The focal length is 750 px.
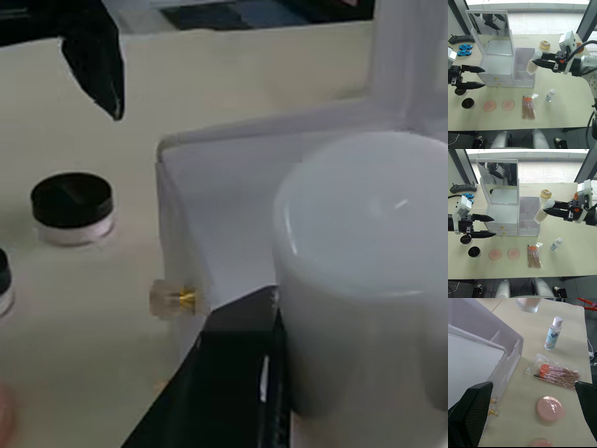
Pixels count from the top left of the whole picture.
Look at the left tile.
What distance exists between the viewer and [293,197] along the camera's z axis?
0.084m

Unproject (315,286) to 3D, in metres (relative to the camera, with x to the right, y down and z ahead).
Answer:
(0.009, 0.006, 0.076)

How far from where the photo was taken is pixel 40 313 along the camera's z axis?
443 millimetres

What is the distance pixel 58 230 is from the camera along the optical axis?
48.4 cm

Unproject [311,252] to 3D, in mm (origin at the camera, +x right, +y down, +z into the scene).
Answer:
(9, 3, 78)

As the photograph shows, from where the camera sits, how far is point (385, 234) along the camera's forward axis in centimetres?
7.8

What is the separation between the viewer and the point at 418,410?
0.085 metres

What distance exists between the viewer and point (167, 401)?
2.89 inches

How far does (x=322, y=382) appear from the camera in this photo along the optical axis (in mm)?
85

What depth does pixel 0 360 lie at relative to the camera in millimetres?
409

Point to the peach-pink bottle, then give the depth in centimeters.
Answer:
[383,410], 8.4 centimeters
